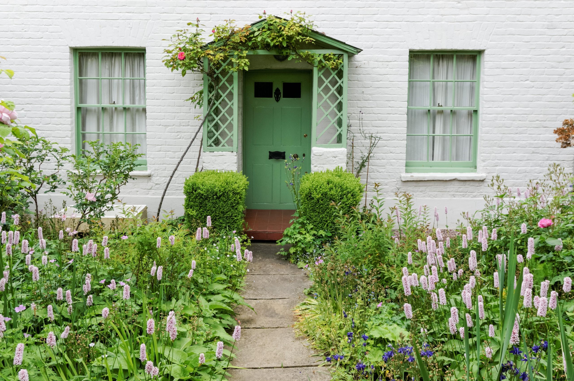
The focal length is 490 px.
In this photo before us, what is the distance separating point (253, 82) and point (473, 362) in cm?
582

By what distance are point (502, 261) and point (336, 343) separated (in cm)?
157

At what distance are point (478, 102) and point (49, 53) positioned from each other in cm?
647

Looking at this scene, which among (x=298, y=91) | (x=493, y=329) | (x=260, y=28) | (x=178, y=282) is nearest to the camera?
(x=493, y=329)

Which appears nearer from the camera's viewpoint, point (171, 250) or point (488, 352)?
point (488, 352)

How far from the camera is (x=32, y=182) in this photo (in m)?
6.22

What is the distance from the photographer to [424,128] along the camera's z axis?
768 centimetres

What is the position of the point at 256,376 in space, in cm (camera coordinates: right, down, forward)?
(-19, 119, 315)

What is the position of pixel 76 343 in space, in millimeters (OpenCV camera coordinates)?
(-1146, 836, 2682)

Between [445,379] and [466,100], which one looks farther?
[466,100]

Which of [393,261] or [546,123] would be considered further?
[546,123]

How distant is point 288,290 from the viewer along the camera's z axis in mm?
4914

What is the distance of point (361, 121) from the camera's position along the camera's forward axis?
740 centimetres

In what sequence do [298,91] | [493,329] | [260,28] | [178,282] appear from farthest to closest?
[298,91], [260,28], [178,282], [493,329]

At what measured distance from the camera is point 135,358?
2770mm

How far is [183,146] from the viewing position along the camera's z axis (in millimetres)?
7434

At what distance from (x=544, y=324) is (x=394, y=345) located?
35.7 inches

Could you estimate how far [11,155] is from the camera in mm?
3074

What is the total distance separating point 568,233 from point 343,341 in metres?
2.07

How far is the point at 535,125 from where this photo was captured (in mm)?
7383

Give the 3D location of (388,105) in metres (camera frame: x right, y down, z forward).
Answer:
(1.51, -1.27, 7.36)

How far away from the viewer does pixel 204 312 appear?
11.8ft

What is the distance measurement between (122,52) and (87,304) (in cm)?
556
